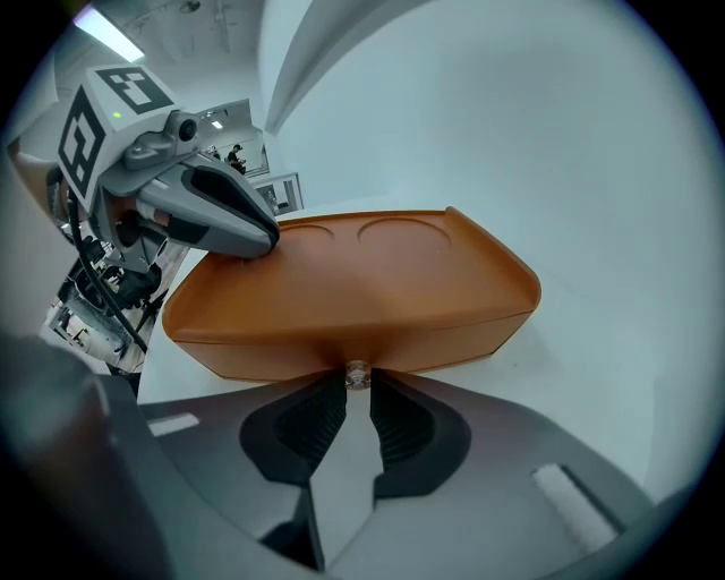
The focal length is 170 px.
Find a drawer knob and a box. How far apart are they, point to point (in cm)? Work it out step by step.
Drawer knob: at (357, 375), depth ≈ 8.3 cm
Box: at (363, 284), depth ≈ 9.2 cm
Gap in the image plane ≈ 4.7 cm
Depth gap = 9.2 - 8.3 = 0.9 cm
Total distance = √(gap in the image plane² + depth gap²) = √(4.7² + 0.9²) = 4.8 cm
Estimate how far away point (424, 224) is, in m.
0.145
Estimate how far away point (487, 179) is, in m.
0.275
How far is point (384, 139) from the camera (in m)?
0.463
